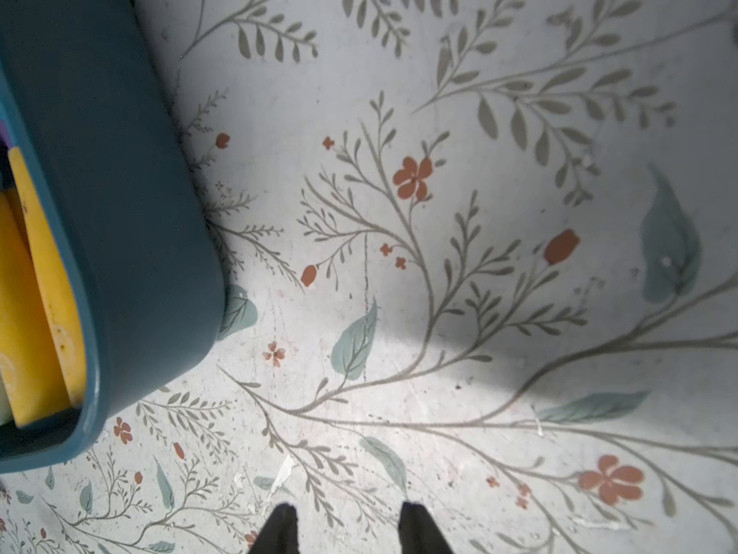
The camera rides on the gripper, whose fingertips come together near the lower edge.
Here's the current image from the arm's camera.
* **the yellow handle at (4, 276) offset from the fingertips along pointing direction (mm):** 83
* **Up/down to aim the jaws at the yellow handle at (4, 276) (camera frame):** up
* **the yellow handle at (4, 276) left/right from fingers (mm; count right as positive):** -151
